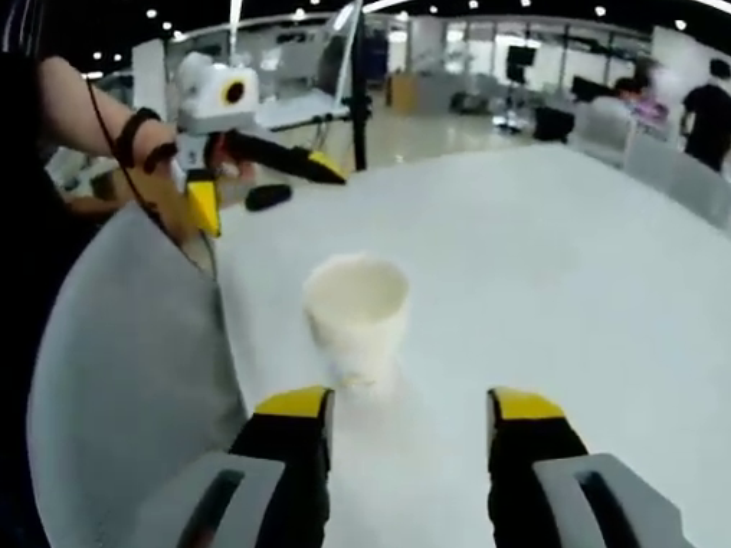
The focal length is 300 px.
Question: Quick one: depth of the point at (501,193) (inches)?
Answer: 22.8 inches

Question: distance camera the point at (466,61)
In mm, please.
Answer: 4661 millimetres

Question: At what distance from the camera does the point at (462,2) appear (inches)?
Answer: 158.3 inches

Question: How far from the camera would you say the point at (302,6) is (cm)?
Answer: 431.9 centimetres

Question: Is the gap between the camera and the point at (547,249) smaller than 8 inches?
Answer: no

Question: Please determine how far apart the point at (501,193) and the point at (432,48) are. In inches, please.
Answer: 236.7 inches

